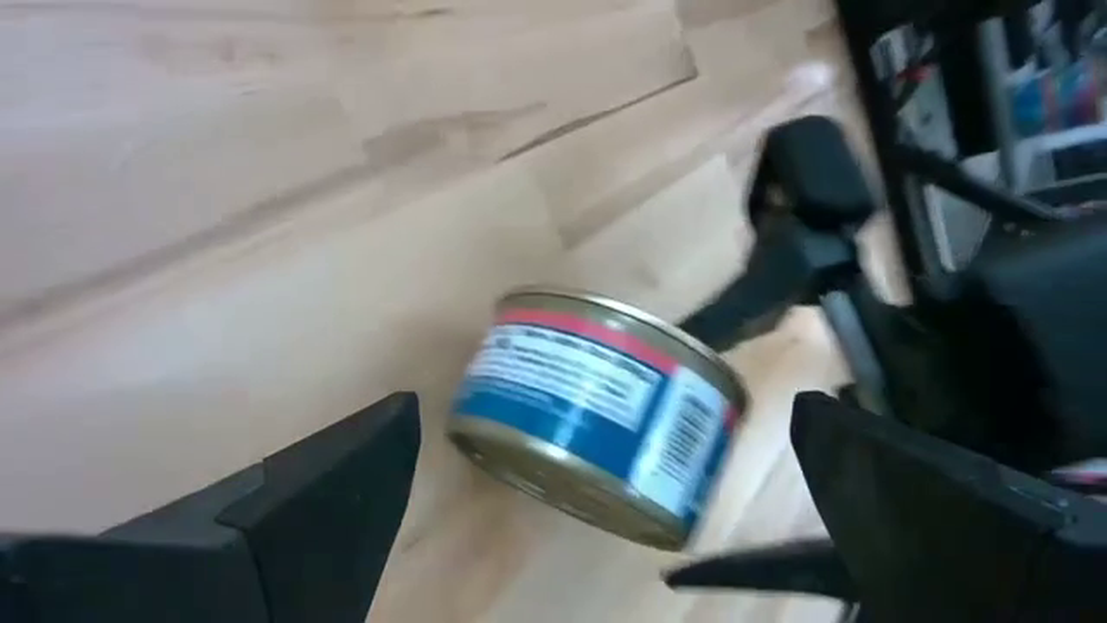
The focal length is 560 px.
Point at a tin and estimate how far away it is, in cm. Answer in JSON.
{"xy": [595, 416], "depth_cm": 13.5}
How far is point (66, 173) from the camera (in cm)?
12.6
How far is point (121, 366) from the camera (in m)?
0.129
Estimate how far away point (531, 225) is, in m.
0.220
